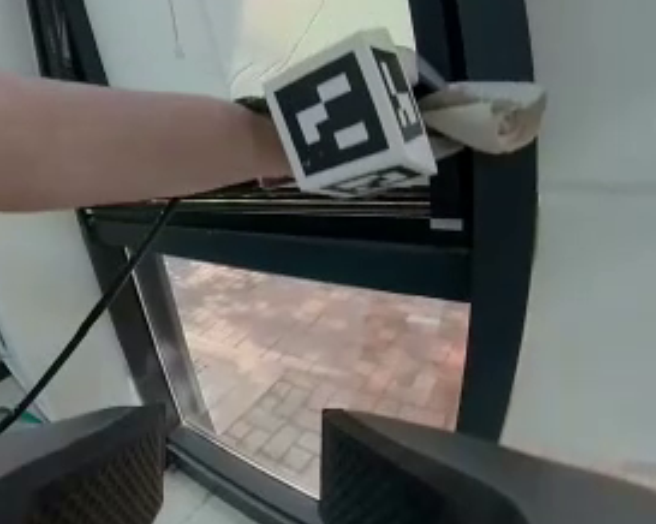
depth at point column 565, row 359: 44 cm
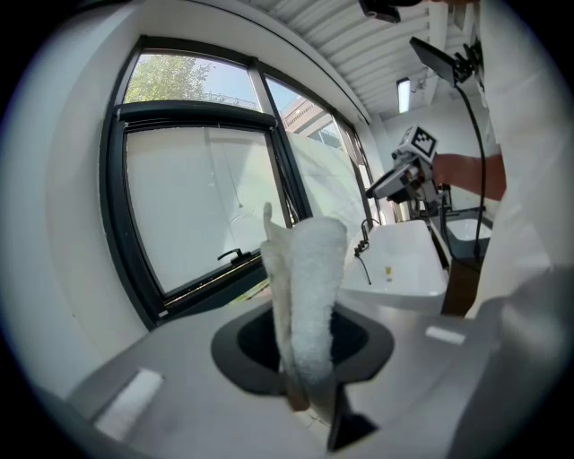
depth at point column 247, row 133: 69 cm
